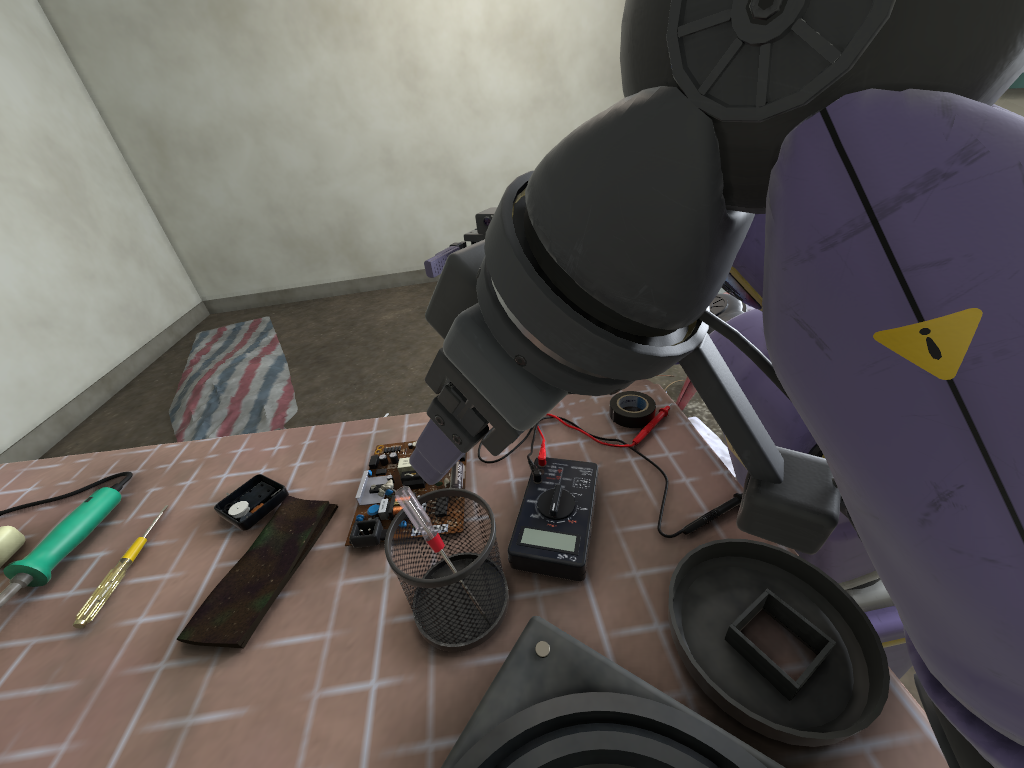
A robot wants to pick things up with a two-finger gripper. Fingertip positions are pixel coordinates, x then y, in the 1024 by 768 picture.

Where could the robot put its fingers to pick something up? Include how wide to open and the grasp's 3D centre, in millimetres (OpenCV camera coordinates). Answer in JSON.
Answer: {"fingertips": [[235, 559], [306, 569]], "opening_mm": 82, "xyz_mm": [-238, 178, 408]}

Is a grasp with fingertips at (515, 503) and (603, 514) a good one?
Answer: Yes

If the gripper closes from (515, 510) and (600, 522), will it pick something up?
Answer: Yes

